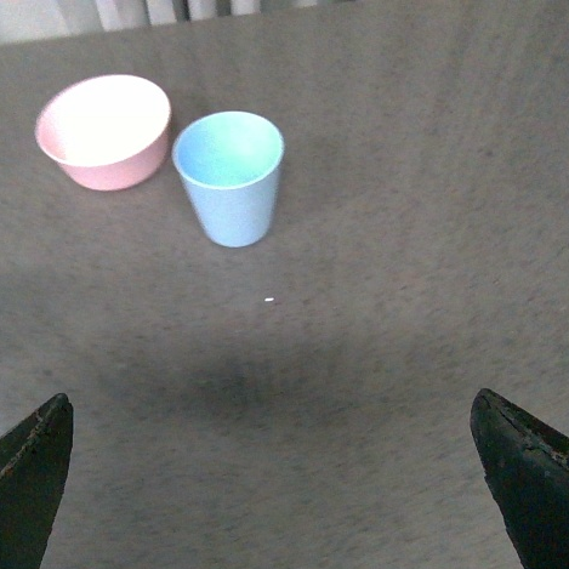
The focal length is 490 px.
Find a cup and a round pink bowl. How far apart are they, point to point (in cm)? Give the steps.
Cup: pixel (228, 152), depth ≈ 37.5 cm
Round pink bowl: pixel (102, 127), depth ≈ 47.8 cm
Offset across the image ≈ 13.7 cm
Depth offset = 47.8 - 37.5 = 10.3 cm
Straight-line distance = sqrt(offset across the image^2 + depth offset^2) = sqrt(13.7^2 + 10.3^2) = 17.1 cm
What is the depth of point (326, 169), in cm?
43.3
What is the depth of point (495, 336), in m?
0.334
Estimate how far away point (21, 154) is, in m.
0.483
